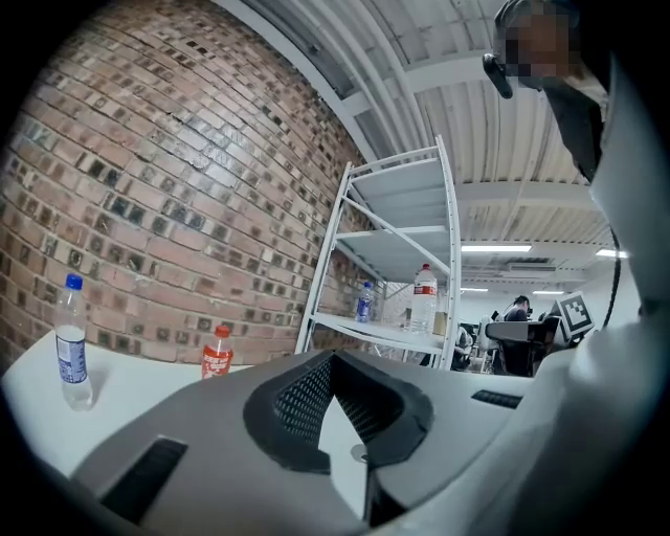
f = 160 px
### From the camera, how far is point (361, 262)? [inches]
44.1

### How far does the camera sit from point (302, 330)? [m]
0.695

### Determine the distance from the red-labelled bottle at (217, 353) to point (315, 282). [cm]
53.6

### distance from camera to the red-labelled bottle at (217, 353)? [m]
0.246

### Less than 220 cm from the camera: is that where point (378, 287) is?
yes

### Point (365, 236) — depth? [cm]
74.9

